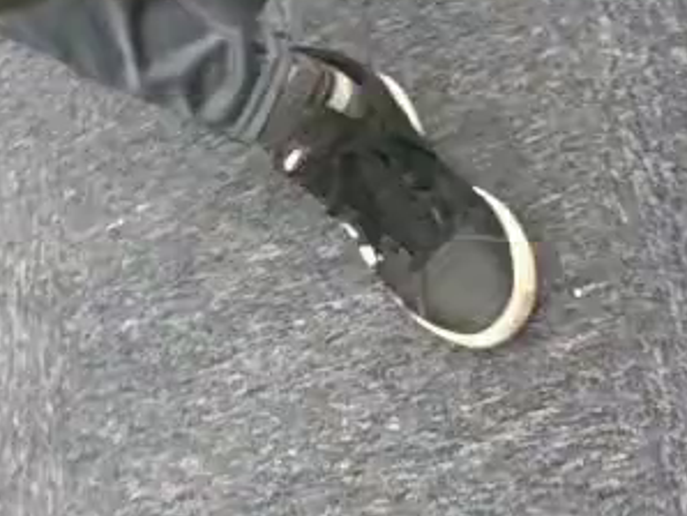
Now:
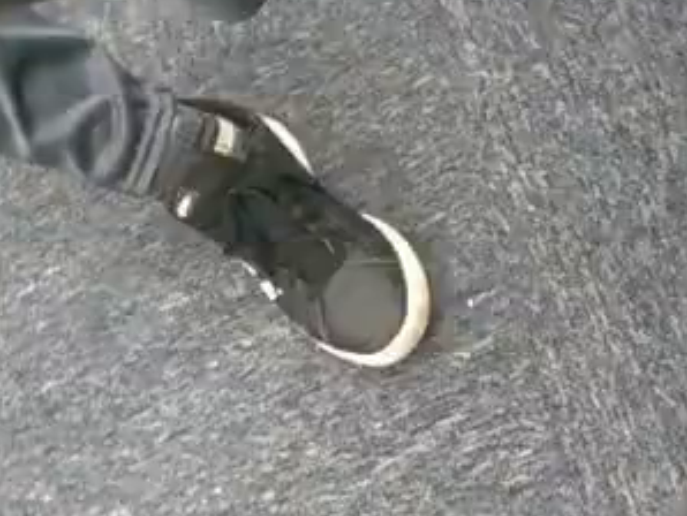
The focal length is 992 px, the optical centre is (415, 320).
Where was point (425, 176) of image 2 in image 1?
[543, 153]
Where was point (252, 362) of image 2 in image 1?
[340, 326]
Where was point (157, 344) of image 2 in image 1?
[244, 295]
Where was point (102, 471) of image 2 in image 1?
[176, 417]
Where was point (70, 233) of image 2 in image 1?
[165, 171]
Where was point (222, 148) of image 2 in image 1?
[337, 103]
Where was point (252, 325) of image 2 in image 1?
[343, 288]
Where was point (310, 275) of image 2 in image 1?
[414, 245]
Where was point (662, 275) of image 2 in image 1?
out of view
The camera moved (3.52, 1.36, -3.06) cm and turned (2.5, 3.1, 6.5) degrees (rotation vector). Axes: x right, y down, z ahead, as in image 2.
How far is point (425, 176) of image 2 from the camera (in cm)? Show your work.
Match in image 1: (543, 153)
Lens distortion: small
Without the rotation = (543, 153) rotated by (-2.5, -3.1, -6.5) degrees = (471, 188)
Parallax in x = 471 - 425 = 46 px
Pixels from centre = 471 - 415 = 56 px
Depth = (focal length * move right - pixels from centre * move ahead) / parallax = (992 * 3.52 - 56 * (-3.06)) / 46 = (3491.84 - (-171.36)) / 46 = 3663.2 / 46 = 79.6 cm
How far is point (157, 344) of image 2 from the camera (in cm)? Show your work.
Match in image 1: (244, 295)
Lens distortion: small
Without the rotation = (244, 295) rotated by (-2.5, -3.1, -6.5) degrees = (189, 361)
Parallax in x = 189 - 157 = 32 px
Pixels from centre = 189 - 415 = -226 px
Depth = (focal length * move right - pixels from centre * move ahead) / parallax = (992 * 3.52 - (-226) * (-3.06)) / 32 = (3491.84 - 691.56) / 32 = 2800.28 / 32 = 87.5 cm
